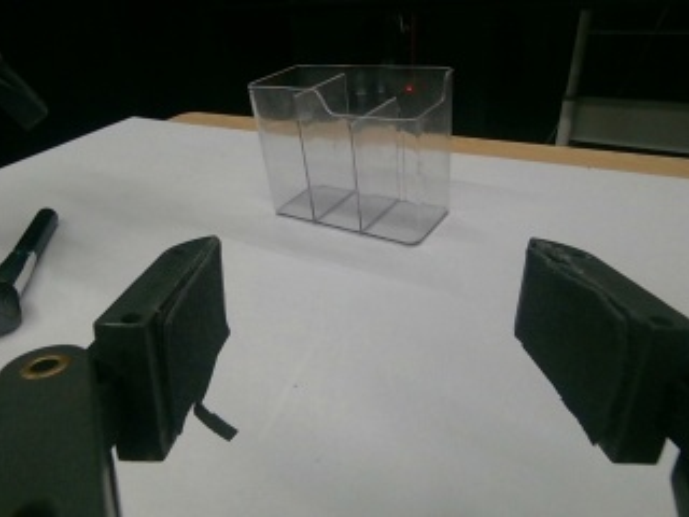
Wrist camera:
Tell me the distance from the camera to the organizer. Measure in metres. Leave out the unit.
0.295
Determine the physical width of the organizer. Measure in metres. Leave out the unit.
0.132
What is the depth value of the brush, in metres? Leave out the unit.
0.302
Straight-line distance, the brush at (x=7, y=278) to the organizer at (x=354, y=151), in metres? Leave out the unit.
0.239
